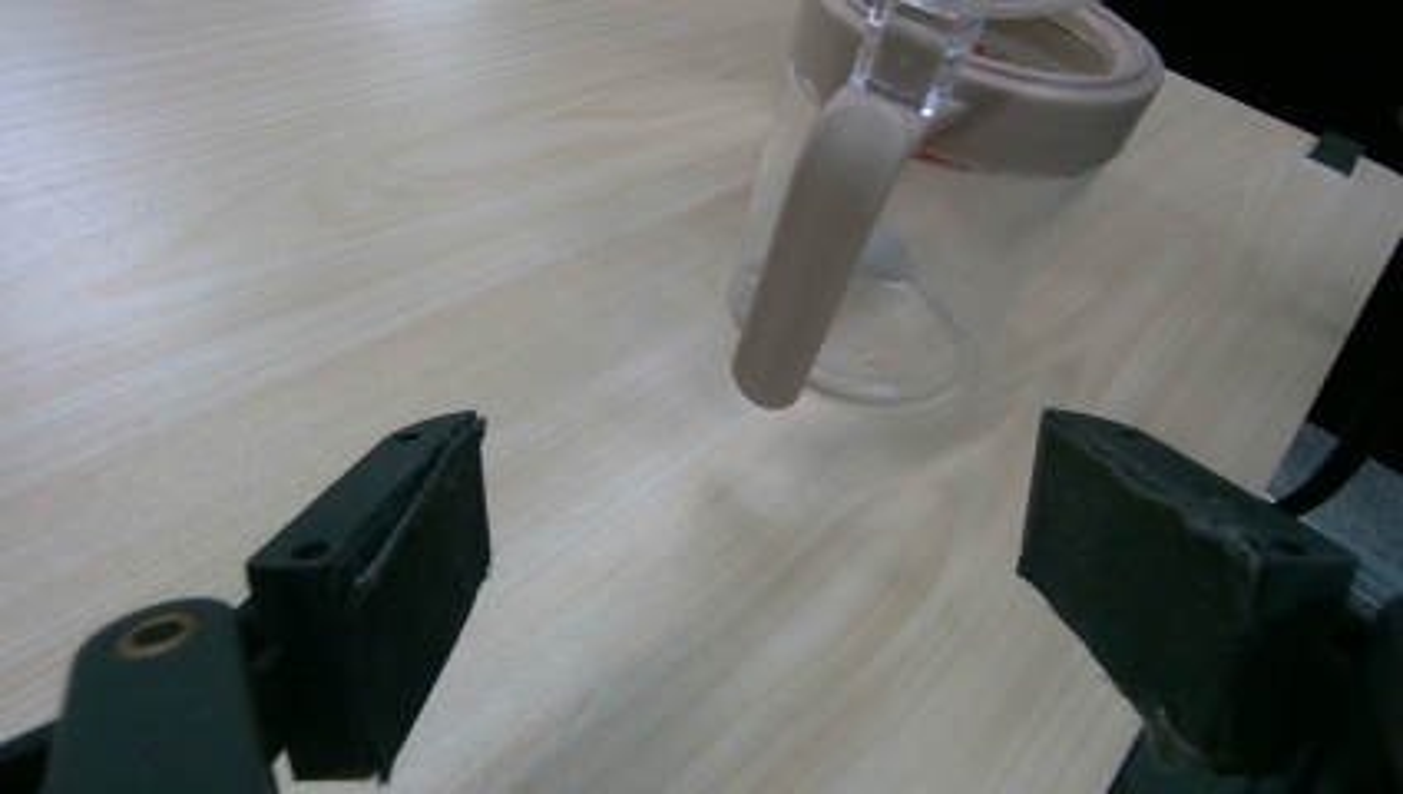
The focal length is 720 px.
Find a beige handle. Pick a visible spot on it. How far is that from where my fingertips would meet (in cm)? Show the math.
Where the fingertips would meet: pixel (762, 444), depth ≈ 11.4 cm
Beige handle: pixel (865, 137), depth ≈ 12.5 cm
Ahead = object depth - fingertip depth = 12.5 - 11.4 = 1.1 cm
Right of the fingertips ≈ 1.9 cm
Down from the fingertips ≈ -5.3 cm
Straight-line distance = sqrt(ahead^2 + right^2 + down^2) = sqrt(1.1^2 + 1.9^2 + (-5.3)^2) = 5.7 cm
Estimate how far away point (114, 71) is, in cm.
24.5
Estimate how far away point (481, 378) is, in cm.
18.6
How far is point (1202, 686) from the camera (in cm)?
6.8
